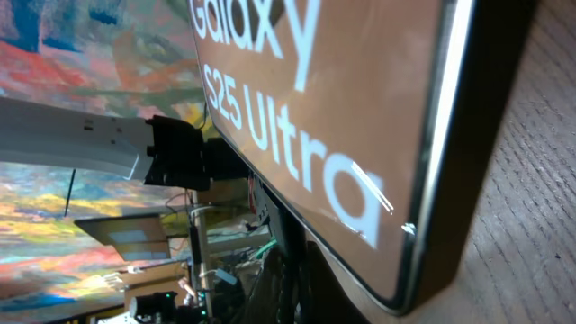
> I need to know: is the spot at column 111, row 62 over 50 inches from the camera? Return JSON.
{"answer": false}
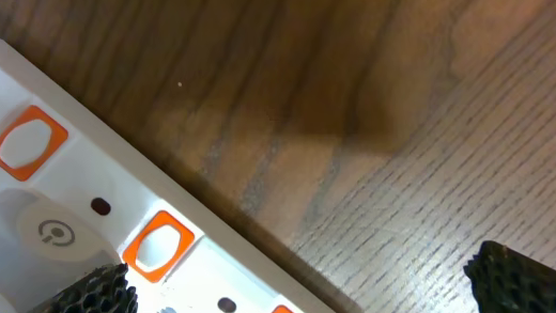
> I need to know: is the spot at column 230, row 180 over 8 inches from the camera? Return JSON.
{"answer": false}
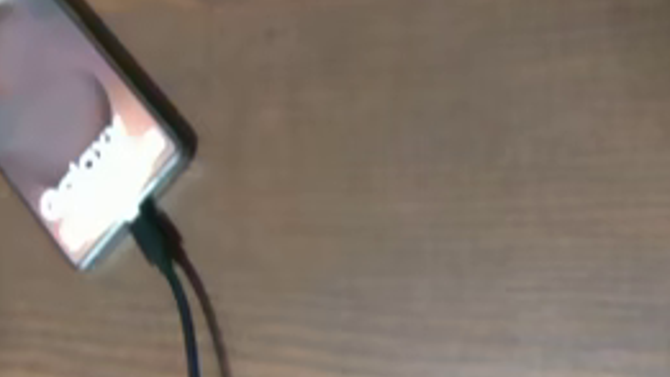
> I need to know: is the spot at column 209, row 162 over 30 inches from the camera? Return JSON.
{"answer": false}
